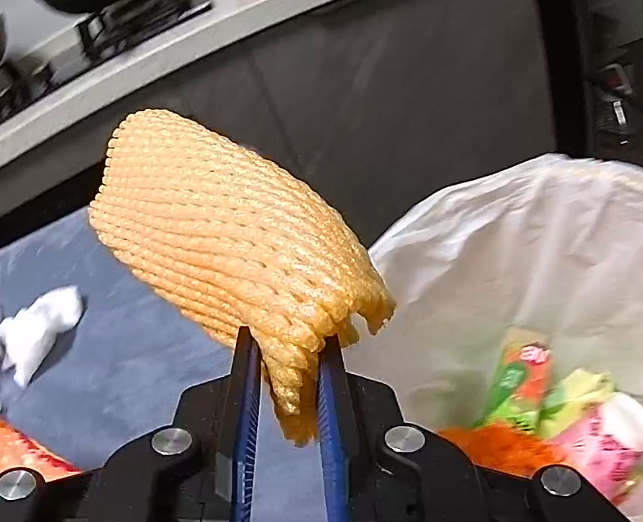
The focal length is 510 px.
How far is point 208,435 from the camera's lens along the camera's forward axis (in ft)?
0.276

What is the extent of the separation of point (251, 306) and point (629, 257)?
1.035ft

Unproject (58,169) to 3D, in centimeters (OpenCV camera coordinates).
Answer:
(-43.0, -14.5, 74.7)

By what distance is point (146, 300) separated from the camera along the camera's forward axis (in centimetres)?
36.1

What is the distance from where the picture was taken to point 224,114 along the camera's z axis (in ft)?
2.510

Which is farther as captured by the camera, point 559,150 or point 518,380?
point 559,150

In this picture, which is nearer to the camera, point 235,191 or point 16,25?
point 235,191

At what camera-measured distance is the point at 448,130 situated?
2.899 ft

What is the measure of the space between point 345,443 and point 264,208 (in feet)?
0.223

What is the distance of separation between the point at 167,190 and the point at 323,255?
5.7 centimetres

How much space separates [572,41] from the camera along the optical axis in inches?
32.88

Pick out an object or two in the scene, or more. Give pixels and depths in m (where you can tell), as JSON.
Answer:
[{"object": "orange foam net sleeve", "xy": [228, 234]}, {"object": "white-lined trash bin", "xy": [572, 258], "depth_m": 0.358}]

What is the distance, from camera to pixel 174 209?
14.2 centimetres

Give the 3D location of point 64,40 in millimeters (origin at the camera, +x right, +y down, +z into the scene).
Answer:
(-654, -556, 1091)

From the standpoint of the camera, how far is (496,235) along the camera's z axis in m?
0.353

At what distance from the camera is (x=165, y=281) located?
0.141 m

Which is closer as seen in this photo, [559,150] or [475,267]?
[475,267]

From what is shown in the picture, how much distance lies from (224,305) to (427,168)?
85.0 cm
